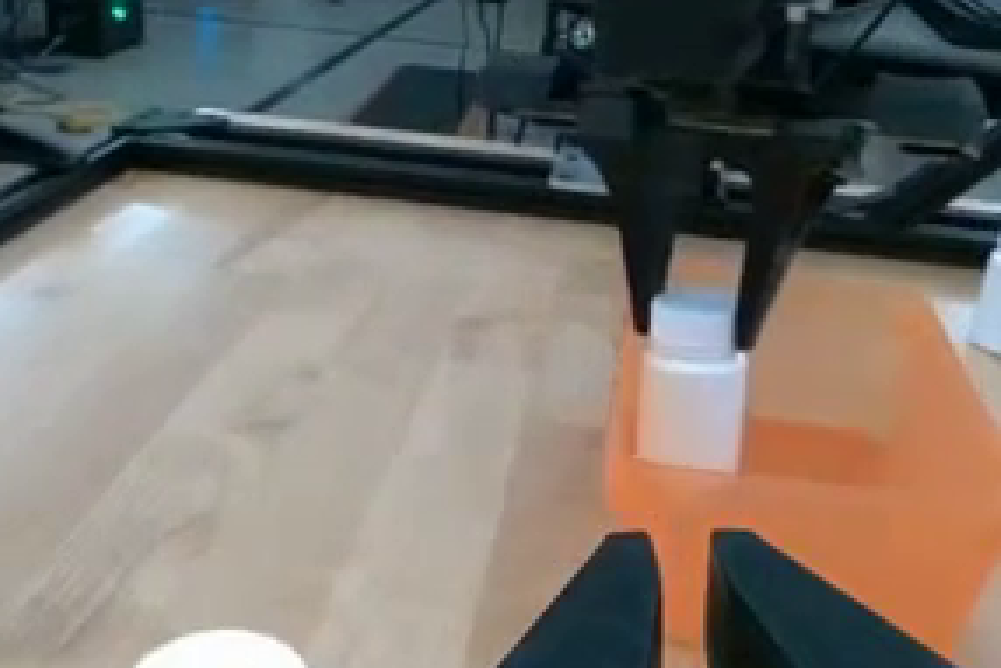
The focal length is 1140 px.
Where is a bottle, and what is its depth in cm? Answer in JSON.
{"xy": [694, 361], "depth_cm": 40.7}
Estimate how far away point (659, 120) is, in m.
0.401
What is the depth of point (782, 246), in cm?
39.9
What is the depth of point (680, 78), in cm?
34.9
